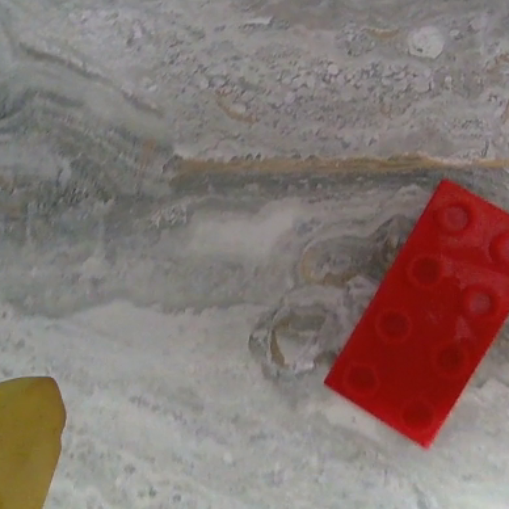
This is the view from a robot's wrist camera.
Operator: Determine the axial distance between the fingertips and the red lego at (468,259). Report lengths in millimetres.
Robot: 46 mm
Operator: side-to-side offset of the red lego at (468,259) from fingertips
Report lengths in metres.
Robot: right by 0.042 m
